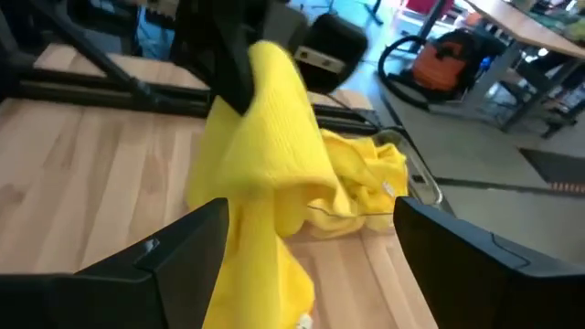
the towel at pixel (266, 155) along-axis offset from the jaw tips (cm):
2.6
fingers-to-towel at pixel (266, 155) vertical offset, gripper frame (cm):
up 1.3
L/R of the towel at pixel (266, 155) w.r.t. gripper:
left
